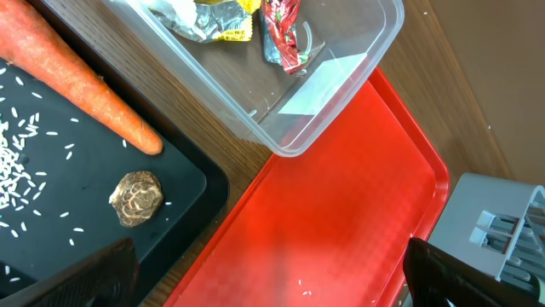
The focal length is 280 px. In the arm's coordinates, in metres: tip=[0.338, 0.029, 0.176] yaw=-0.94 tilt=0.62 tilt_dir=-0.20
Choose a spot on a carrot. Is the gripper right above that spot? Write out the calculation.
Carrot: pixel (35, 49)
Going straight down, the gripper lands at: (179, 179)
Gap right in the picture ≈ -0.095 m
Gap up in the picture ≈ 0.095 m
Picture right, in the arm's axes = (cos(yaw), sin(yaw)) = (cos(-0.94), sin(-0.94)) = (0.590, -0.808)
Picture up, in the arm's axes = (-sin(yaw), cos(yaw)) = (0.808, 0.590)
Move = gap right · picture right + gap up · picture up = -0.095 · (0.590, -0.808) + 0.095 · (0.808, 0.590) = (0.021, 0.133) m
New position = tip + move = (0.338, 0.029) + (0.021, 0.133) = (0.359, 0.162) m
Distance to move = √(0.021² + 0.133²) = 0.135 m
Lined up (within 0.02 m)? 0.135 ≥ 0.02, so no
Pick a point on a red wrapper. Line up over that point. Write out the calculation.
Red wrapper: pixel (278, 20)
Going straight down, the gripper lands at: (179, 179)
Gap right in the picture ≈ 0.096 m
Gap up in the picture ≈ 0.159 m
Picture right, in the arm's axes = (cos(yaw), sin(yaw)) = (cos(-0.94), sin(-0.94)) = (0.590, -0.808)
Picture up, in the arm's axes = (-sin(yaw), cos(yaw)) = (0.808, 0.590)
Move = gap right · picture right + gap up · picture up = 0.096 · (0.590, -0.808) + 0.159 · (0.808, 0.590) = (0.185, 0.016) m
New position = tip + move = (0.338, 0.029) + (0.185, 0.016) = (0.523, 0.045) m
Distance to move = √(0.185² + 0.016²) = 0.186 m
Lined up already (within 0.02 m)? 0.186 ≥ 0.02, so no
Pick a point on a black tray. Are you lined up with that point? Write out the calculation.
Black tray: pixel (82, 178)
Going straight down, the gripper lands at: (179, 179)
Gap right in the picture ≈ -0.077 m
Gap up in the picture ≈ 0.005 m
Picture right, in the arm's axes = (cos(yaw), sin(yaw)) = (cos(-0.94), sin(-0.94)) = (0.590, -0.808)
Picture up, in the arm's axes = (-sin(yaw), cos(yaw)) = (0.808, 0.590)
Move = gap right · picture right + gap up · picture up = -0.077 · (0.590, -0.808) + 0.005 · (0.808, 0.590) = (-0.041, 0.065) m
New position = tip + move = (0.338, 0.029) + (-0.041, 0.065) = (0.297, 0.094) m
Distance to move = √((-0.041)² + 0.065²) = 0.077 m
Lined up (within 0.02 m)? 0.077 ≥ 0.02, so no
